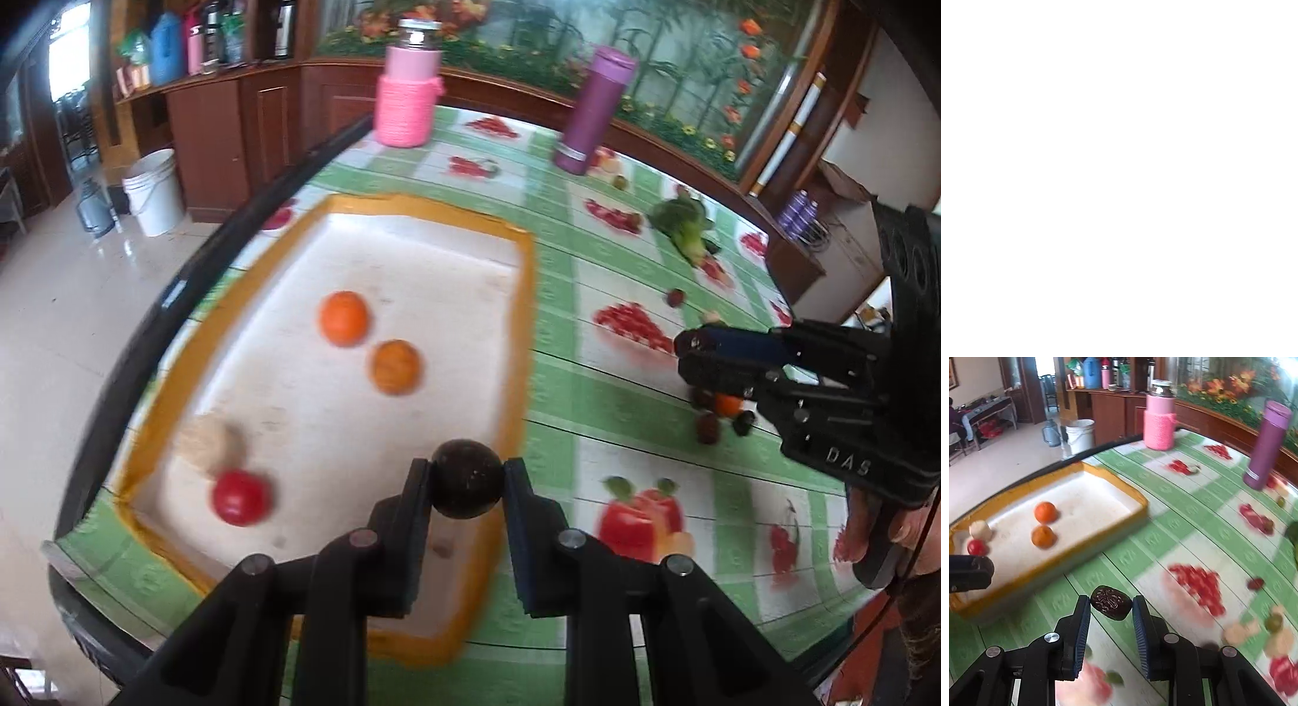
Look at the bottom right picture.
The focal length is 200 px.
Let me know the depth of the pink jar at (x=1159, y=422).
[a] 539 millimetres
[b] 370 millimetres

[b]

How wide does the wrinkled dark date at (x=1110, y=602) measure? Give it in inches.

0.7 inches

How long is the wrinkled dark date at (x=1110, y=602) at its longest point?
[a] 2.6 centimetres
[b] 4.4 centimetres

[a]

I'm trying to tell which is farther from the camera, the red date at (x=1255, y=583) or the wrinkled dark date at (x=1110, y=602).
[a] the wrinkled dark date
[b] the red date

[b]

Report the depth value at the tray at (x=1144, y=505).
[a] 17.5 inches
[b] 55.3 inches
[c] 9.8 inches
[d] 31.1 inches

[c]

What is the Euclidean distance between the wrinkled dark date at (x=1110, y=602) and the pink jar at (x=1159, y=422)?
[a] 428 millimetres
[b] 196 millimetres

[a]

